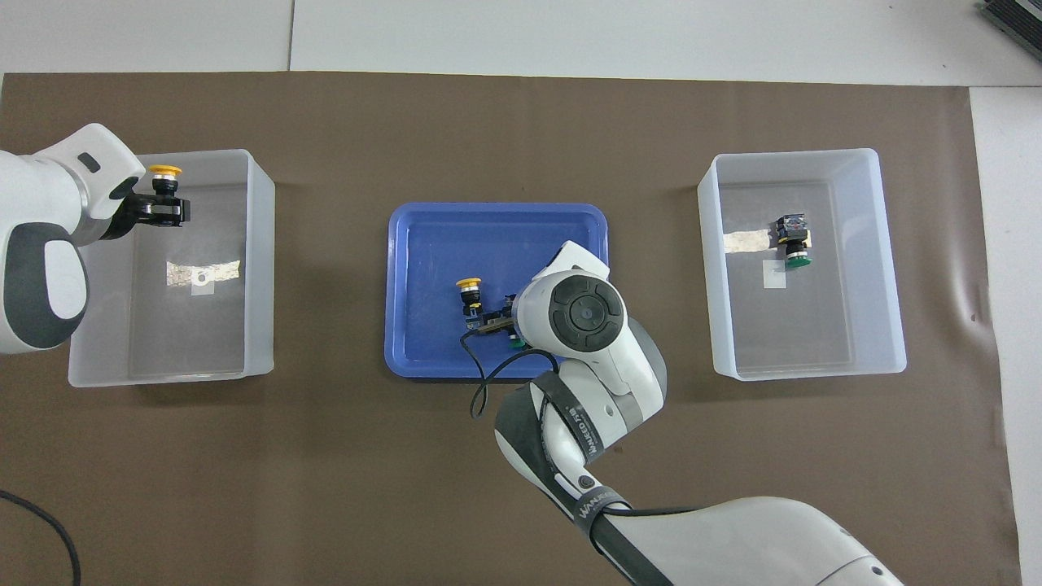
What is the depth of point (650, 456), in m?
0.852
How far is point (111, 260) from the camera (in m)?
0.857
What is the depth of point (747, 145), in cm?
92.3
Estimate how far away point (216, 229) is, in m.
0.887
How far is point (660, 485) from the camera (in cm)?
84.7
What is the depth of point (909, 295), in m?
0.880
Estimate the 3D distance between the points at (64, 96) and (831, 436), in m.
1.354
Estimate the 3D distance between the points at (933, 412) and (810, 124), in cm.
49.3
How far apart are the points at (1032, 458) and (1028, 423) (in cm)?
5.3
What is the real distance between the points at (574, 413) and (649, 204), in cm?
47.7
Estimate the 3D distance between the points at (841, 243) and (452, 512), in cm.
74.0
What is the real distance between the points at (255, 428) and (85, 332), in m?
0.265
